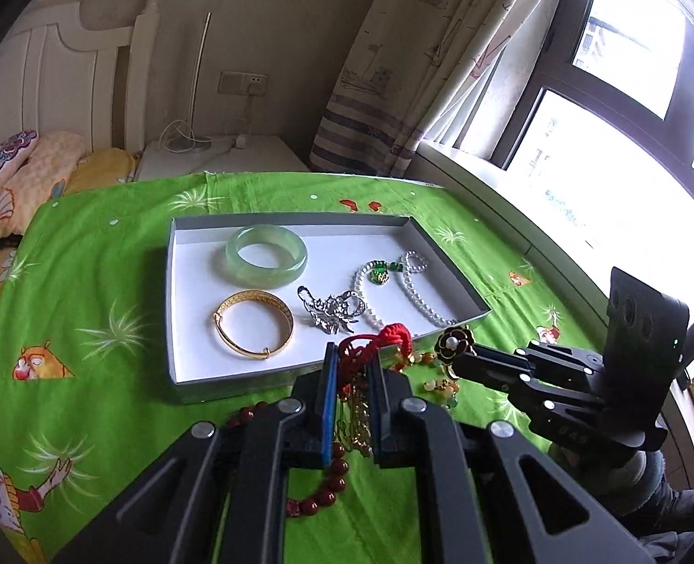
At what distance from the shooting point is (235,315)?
211mm

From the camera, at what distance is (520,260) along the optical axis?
46.7 cm

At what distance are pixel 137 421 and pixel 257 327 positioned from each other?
0.386 feet

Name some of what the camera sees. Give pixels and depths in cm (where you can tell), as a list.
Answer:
- gold bangle [253, 329]
- silver brooch [334, 310]: 23.4 cm
- red braided cord bracelet [389, 335]
- jade bangle [266, 254]
- black flower [455, 340]: 18.5 cm
- pearl necklace [412, 287]

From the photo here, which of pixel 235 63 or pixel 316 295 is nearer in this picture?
pixel 316 295

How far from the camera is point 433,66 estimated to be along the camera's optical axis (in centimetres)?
55.8

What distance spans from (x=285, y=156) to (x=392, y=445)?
928mm

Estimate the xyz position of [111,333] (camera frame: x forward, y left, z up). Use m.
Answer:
(0.160, 0.180, -0.039)

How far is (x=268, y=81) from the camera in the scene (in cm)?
80.6

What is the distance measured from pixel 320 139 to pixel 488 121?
0.555 meters

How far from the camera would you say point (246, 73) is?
0.744 meters

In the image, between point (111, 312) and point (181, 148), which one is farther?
point (181, 148)

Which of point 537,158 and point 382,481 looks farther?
point 537,158

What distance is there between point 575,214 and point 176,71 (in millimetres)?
1397

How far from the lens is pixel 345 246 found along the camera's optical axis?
322 mm

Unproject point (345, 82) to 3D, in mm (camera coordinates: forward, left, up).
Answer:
(708, 6, 601)

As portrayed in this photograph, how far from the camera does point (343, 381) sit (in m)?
0.116

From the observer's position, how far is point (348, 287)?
27.4cm
